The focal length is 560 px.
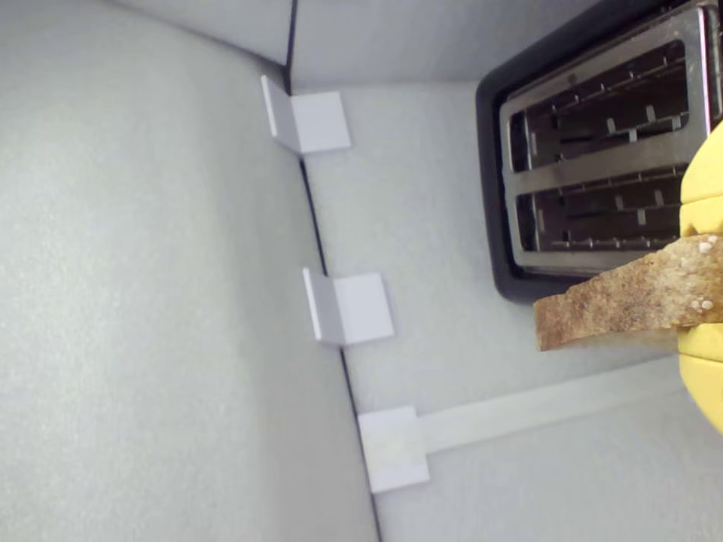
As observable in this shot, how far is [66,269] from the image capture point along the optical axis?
0.406 meters

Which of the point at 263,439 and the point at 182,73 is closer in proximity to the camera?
the point at 263,439

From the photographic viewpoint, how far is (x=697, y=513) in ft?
2.005

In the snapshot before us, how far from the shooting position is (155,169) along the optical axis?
1.610 feet

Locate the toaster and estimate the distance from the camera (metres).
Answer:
[492,187], 0.554 metres

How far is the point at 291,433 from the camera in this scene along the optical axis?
46.3 cm

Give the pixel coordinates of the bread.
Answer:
(666, 296)

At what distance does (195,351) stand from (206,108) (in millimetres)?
258

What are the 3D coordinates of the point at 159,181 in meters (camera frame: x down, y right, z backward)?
(-0.077, -0.174, -0.489)

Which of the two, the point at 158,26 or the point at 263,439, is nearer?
the point at 263,439

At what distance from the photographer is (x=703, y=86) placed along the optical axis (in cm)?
31.4

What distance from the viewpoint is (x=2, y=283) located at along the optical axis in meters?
0.375

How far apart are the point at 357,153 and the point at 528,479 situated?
16.41 inches

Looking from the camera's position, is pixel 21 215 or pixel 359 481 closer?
pixel 21 215

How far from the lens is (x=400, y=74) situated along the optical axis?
2.283 ft

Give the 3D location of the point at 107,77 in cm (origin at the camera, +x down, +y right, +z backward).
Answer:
(-16.7, -22.0, -49.5)

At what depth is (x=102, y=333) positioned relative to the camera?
0.401 m

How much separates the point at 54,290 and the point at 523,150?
0.403 metres

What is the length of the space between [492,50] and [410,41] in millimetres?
106
